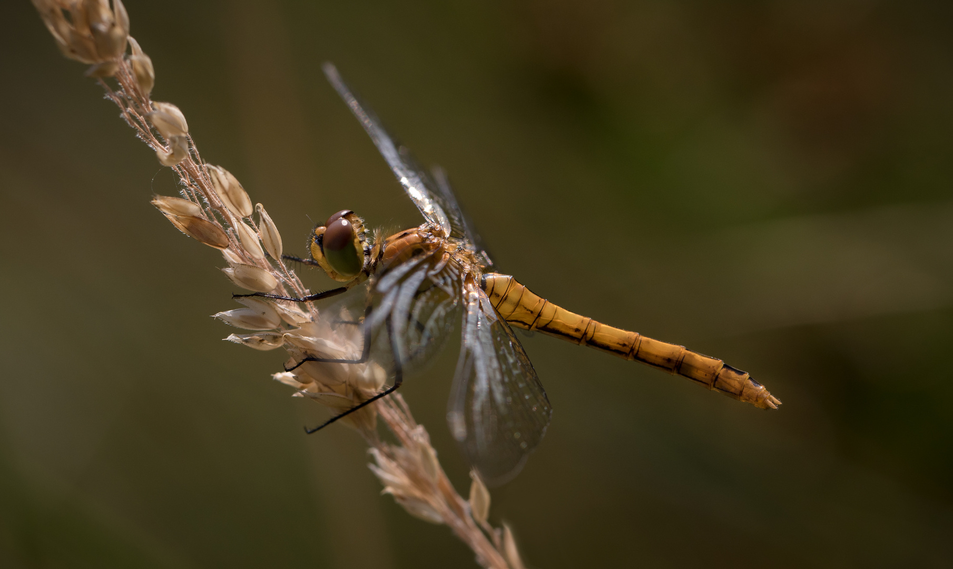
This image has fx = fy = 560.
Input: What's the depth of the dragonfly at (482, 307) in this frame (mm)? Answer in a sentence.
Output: The depth of the dragonfly at (482, 307) is 44 mm.
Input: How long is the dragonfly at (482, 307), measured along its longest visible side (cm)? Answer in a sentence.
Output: The estimate for the length of the dragonfly at (482, 307) is 3.7 cm.
